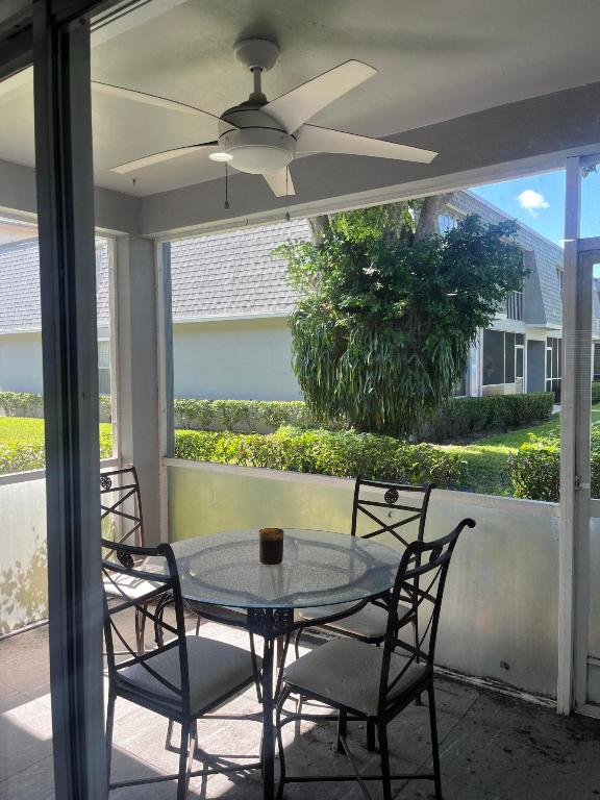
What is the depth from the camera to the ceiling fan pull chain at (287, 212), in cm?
222.2
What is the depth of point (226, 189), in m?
2.215
